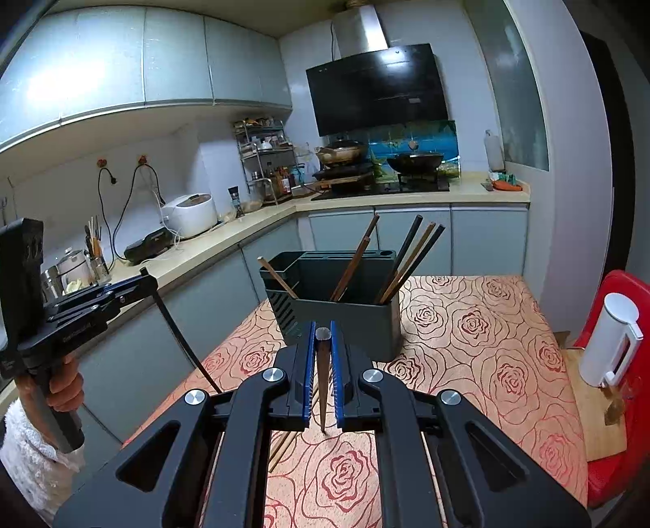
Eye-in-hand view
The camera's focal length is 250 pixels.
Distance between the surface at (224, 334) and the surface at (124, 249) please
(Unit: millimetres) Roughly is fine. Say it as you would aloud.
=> seven hundred ninety-four millimetres
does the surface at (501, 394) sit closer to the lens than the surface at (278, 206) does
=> yes
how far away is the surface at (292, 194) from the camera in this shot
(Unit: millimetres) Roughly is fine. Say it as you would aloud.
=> one thousand six hundred fourteen millimetres
